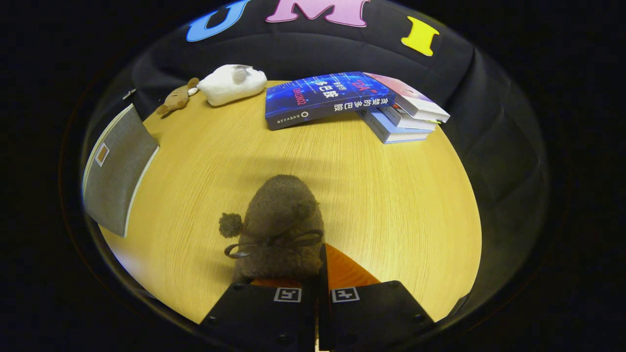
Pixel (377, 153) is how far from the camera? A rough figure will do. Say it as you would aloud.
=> two hundred eighty-eight millimetres
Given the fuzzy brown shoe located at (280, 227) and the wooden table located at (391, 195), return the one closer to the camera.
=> the fuzzy brown shoe
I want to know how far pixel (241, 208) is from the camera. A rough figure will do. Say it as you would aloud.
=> two hundred four millimetres
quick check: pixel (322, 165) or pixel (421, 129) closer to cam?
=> pixel (322, 165)
